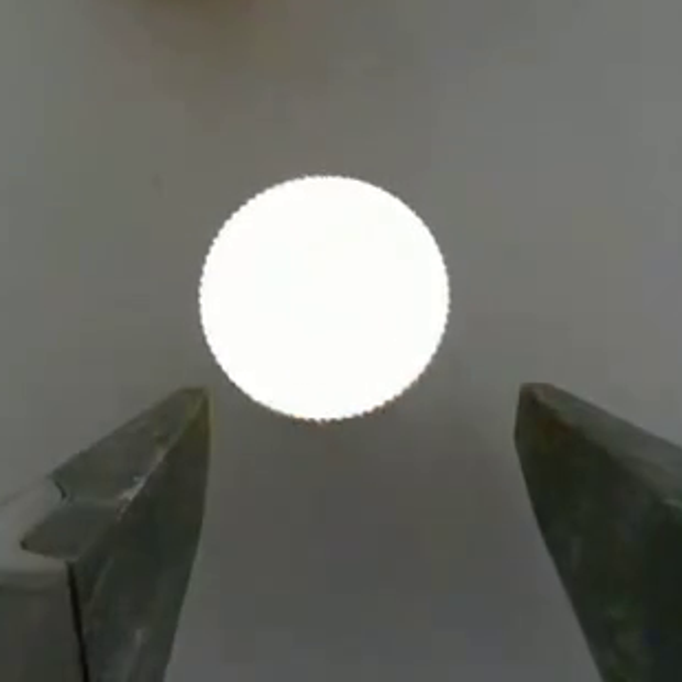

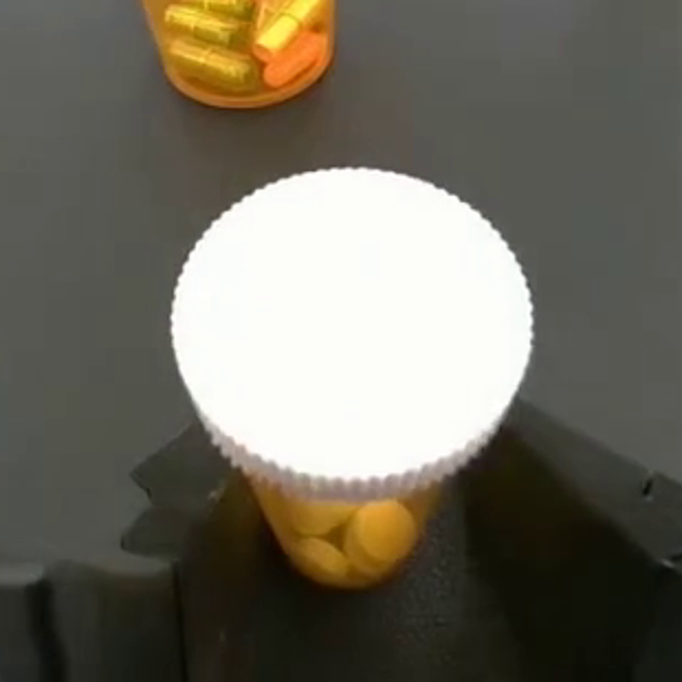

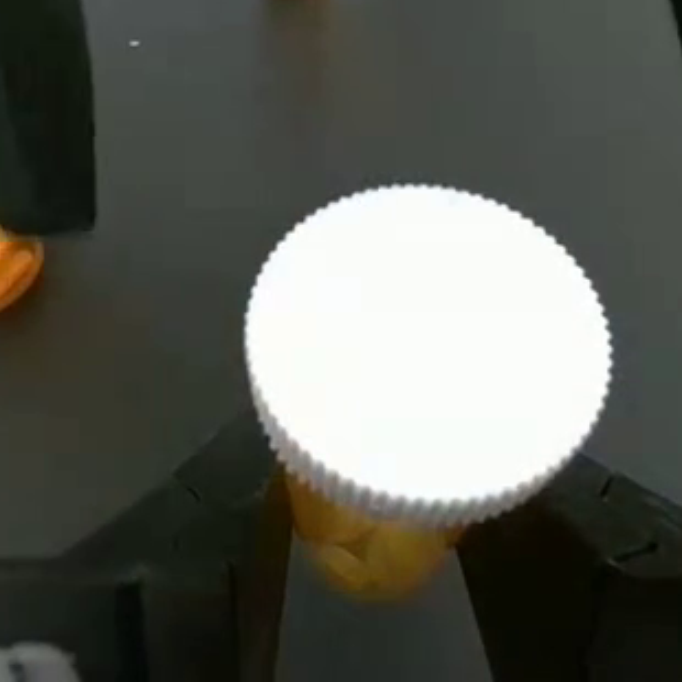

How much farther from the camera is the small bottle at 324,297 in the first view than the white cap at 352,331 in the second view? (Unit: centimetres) 2.4 centimetres
